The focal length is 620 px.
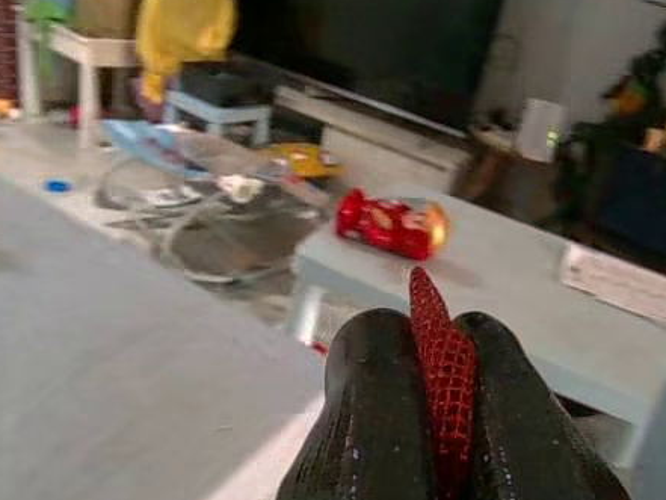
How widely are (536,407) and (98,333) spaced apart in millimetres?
305

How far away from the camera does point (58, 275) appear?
0.372 m

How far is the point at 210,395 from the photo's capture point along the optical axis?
304 millimetres

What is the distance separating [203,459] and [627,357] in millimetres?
812

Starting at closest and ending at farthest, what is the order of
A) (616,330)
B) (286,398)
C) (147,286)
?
(286,398) < (147,286) < (616,330)

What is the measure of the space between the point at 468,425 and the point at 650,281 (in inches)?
49.12

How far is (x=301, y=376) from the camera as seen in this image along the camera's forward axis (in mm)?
325

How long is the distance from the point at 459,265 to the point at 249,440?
32.52 inches

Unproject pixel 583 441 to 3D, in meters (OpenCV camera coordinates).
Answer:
(0.027, 0.021, 0.063)

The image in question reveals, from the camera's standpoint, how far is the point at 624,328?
3.191 feet

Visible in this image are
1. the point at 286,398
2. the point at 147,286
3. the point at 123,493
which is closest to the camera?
the point at 123,493

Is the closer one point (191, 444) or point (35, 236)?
point (191, 444)

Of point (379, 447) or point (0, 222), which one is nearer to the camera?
point (379, 447)

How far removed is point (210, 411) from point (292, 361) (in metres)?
0.057

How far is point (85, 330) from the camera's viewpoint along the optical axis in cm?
33.2

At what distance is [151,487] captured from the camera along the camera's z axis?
252mm

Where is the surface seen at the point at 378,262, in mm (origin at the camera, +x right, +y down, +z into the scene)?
(76, 21, 1018)

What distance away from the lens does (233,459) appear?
0.270 m

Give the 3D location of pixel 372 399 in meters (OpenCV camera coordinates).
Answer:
(0.004, 0.016, 0.064)

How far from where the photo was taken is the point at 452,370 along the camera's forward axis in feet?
0.239

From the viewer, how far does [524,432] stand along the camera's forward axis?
0.061 m

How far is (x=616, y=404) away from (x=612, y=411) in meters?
0.013

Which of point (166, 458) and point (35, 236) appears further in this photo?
point (35, 236)
